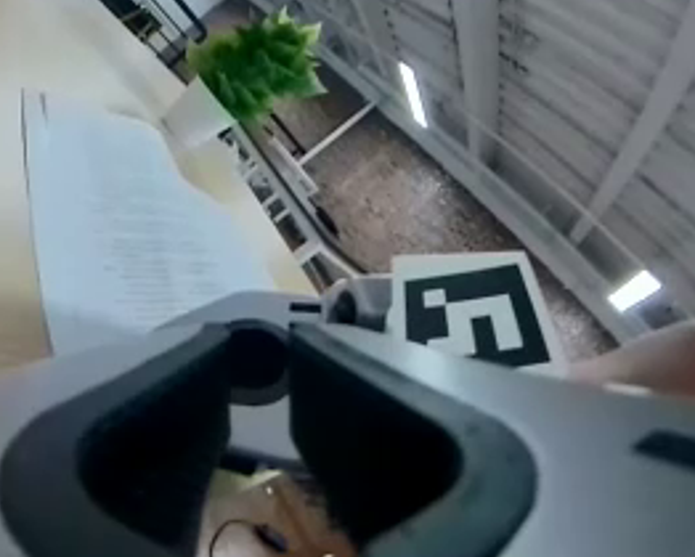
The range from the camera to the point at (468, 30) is 9.0 ft.
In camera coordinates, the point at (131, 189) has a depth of 1.0 ft.
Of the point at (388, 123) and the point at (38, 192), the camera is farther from the point at (388, 123).
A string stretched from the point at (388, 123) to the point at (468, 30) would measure 6.4 ft.
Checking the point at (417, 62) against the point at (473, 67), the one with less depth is the point at (473, 67).
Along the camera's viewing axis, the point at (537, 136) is 12.6 ft out.
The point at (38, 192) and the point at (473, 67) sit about 12.1 ft from each other.
